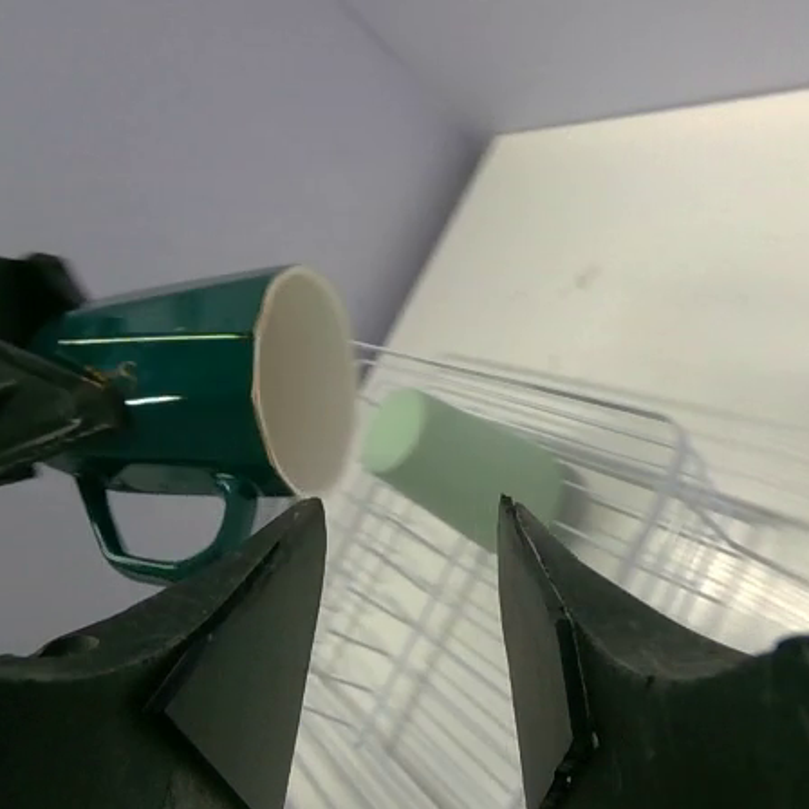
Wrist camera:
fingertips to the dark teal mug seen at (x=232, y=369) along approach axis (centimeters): 7.6
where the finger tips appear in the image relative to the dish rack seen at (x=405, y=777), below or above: above
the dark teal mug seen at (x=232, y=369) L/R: left
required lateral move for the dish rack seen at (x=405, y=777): left
